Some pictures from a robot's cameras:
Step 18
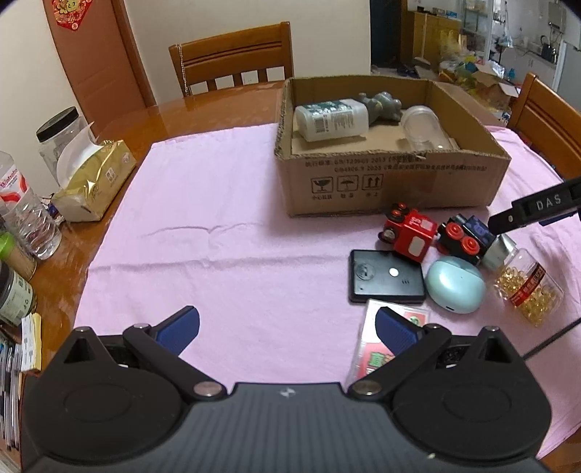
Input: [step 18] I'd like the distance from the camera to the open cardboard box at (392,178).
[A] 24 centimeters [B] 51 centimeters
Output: A
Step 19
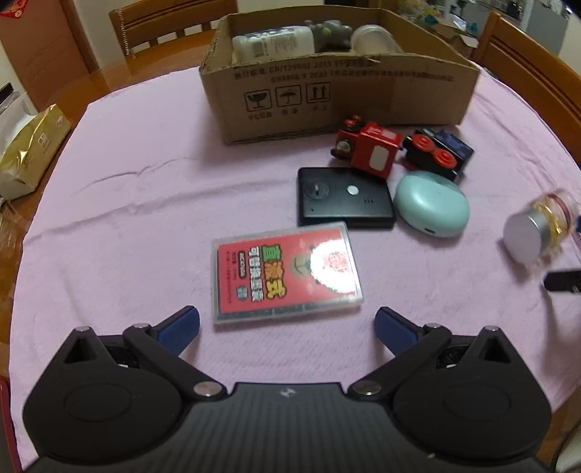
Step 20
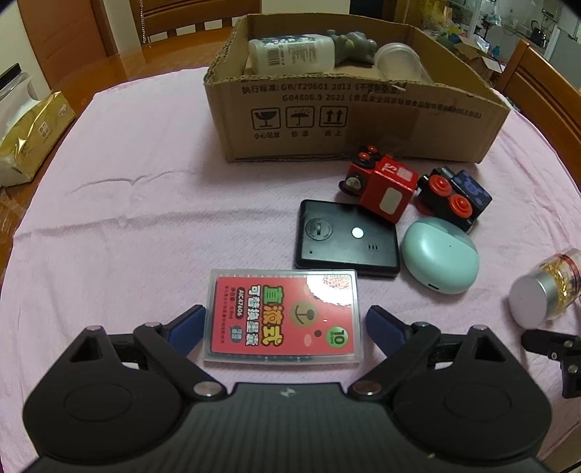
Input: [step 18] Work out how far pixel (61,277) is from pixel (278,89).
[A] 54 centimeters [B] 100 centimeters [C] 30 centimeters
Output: A
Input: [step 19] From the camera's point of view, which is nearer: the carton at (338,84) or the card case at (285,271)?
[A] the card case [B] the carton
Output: A
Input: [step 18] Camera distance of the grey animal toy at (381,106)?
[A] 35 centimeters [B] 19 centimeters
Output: A
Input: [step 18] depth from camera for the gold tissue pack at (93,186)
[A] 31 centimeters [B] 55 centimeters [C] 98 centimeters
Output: A
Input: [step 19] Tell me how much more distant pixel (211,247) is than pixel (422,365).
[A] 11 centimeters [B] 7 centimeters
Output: A
